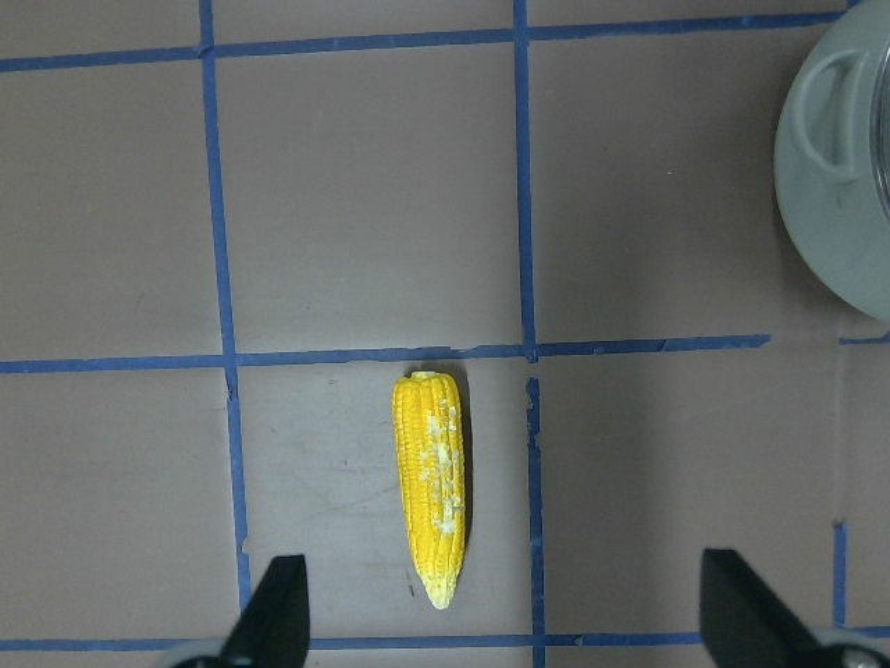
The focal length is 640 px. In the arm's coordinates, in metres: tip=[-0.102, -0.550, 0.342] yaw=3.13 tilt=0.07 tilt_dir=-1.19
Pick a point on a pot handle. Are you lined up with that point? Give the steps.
Pot handle: pixel (836, 159)
Spot straight below the gripper: (480, 388)
Gap right in the image ≈ 0.208 m
Gap up in the image ≈ 0.148 m
Image right, in the arm's axes = (cos(yaw), sin(yaw)) = (cos(3.13), sin(3.13)) = (-1.000, 0.012)
Image up, in the arm's axes = (-sin(yaw), cos(yaw)) = (-0.012, -1.000)
Move = gap right × image right + gap up × image up = 0.208 × (-1.000, 0.012) + 0.148 × (-0.012, -1.000) = (-0.210, -0.146) m
Target = tip + move = (-0.102, -0.550) + (-0.210, -0.146) = (-0.312, -0.696) m
Length of the move = √((-0.210)² + (-0.146)²) = 0.256 m
Lined up (within 0.02 m)? 0.256 ≥ 0.02, so no
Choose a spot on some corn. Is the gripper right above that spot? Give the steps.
Corn: pixel (424, 397)
Spot straight below the gripper: (480, 388)
Gap right in the image ≈ -0.042 m
Gap up in the image ≈ 0.000 m
Image right, in the arm's axes = (cos(yaw), sin(yaw)) = (cos(3.13), sin(3.13)) = (-1.000, 0.012)
Image up, in the arm's axes = (-sin(yaw), cos(yaw)) = (-0.012, -1.000)
Move = gap right × image right + gap up × image up = -0.042 × (-1.000, 0.012) + 0.000 × (-0.012, -1.000) = (0.042, -0.001) m
Target = tip + move = (-0.102, -0.550) + (0.042, -0.001) = (-0.060, -0.551) m
Length of the move = √(0.042² + (-0.001)²) = 0.042 m
Lined up (within 0.02 m)? 0.042 ≥ 0.02, so no
